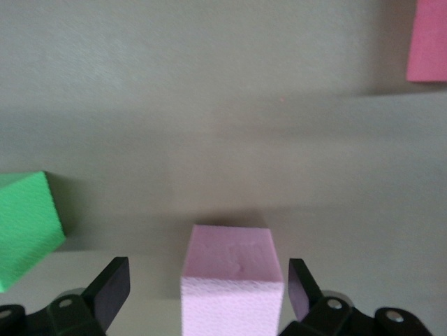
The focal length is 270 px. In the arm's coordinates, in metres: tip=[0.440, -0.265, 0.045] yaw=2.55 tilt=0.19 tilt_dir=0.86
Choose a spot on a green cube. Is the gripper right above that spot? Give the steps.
Green cube: pixel (24, 227)
Where the gripper would land: (208, 273)
Offset right in the picture ≈ -0.128 m
Offset up in the picture ≈ 0.020 m
Picture right, in the arm's axes = (cos(yaw), sin(yaw)) = (cos(2.55), sin(2.55)) = (-0.830, 0.558)
Picture up, in the arm's axes = (-sin(yaw), cos(yaw)) = (-0.558, -0.830)
Move = offset right × picture right + offset up × picture up = -0.128 × (-0.830, 0.558) + 0.020 × (-0.558, -0.830) = (0.095, -0.088) m
New position = tip + move = (0.440, -0.265) + (0.095, -0.088) = (0.535, -0.353) m
Distance to move = √(0.095² + (-0.088)²) = 0.129 m
Lined up (within 0.02 m)? 0.129 ≥ 0.02, so no
